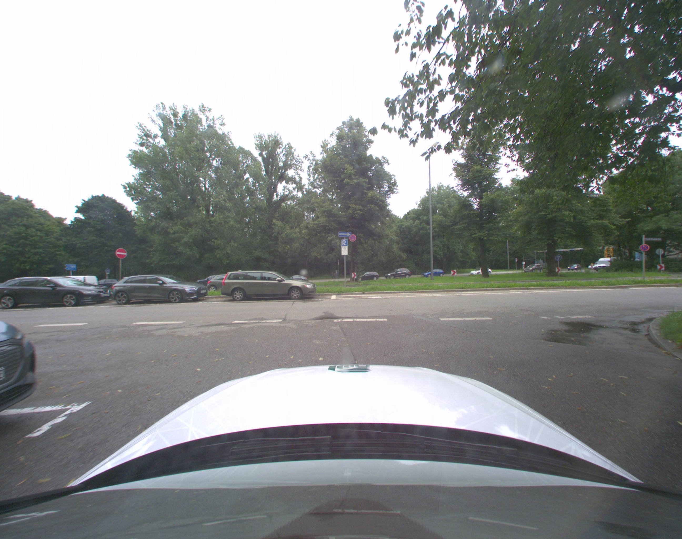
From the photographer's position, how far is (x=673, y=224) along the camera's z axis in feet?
89.7

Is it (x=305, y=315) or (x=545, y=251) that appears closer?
(x=305, y=315)

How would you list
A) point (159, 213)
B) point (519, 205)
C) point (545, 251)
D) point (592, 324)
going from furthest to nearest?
point (159, 213) > point (545, 251) > point (592, 324) > point (519, 205)

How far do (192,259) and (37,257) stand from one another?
2165 centimetres

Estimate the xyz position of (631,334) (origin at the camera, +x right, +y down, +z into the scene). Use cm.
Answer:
(615, 142, 550)

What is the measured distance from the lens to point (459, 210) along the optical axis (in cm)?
2986

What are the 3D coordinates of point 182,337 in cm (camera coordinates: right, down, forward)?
(-389, 162, 607)

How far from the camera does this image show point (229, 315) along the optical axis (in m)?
9.04

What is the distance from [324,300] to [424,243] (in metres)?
48.8

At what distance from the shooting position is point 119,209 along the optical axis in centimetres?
4282

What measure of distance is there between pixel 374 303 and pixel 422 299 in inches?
99.6

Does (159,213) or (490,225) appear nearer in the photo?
(490,225)

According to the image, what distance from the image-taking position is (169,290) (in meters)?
12.5

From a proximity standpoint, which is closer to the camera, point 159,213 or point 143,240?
point 159,213

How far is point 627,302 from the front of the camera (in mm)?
10189

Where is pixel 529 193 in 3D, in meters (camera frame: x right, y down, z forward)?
(3.95, -1.58, 5.50)

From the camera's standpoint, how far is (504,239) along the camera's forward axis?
2767 centimetres

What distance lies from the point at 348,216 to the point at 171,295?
16.0 meters

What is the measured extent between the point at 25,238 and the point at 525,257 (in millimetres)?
109161

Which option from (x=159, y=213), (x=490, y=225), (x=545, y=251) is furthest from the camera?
(x=159, y=213)

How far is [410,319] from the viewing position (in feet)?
24.9

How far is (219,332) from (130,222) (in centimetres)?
5277

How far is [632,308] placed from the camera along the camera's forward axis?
892 centimetres
